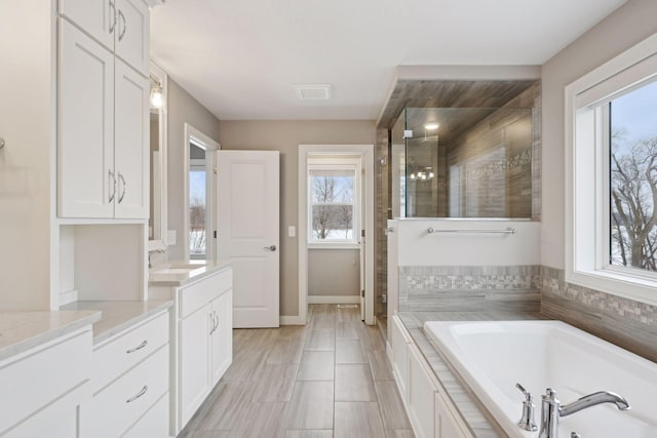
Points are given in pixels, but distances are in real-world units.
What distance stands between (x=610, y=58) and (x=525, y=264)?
143cm

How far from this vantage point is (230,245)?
372 centimetres

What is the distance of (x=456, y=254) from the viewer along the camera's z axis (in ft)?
8.50

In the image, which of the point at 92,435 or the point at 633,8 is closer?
the point at 92,435

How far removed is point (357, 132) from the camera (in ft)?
12.7

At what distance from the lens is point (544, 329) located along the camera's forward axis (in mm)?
2072

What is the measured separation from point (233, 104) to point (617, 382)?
3.52 meters

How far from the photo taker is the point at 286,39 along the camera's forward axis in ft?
7.13

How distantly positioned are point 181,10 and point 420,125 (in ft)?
6.16

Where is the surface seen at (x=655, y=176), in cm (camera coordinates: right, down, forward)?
(170, -22, 174)

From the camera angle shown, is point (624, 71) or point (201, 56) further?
point (201, 56)

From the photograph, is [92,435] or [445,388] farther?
[445,388]

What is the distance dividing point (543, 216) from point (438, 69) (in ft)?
4.53

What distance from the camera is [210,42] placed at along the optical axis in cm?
220

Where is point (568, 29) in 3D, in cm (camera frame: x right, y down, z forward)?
(147, -116, 204)

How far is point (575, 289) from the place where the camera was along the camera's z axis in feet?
7.10

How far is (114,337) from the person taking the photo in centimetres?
131

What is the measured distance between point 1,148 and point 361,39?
193cm

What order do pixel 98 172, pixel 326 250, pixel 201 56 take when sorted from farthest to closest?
pixel 326 250 > pixel 201 56 > pixel 98 172

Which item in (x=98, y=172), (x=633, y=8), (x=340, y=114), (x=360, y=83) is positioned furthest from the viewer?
(x=340, y=114)

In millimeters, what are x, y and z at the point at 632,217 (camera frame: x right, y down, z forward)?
(1732, -6, 1897)

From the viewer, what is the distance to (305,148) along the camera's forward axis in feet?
12.6

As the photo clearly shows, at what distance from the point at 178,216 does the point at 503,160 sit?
9.16ft
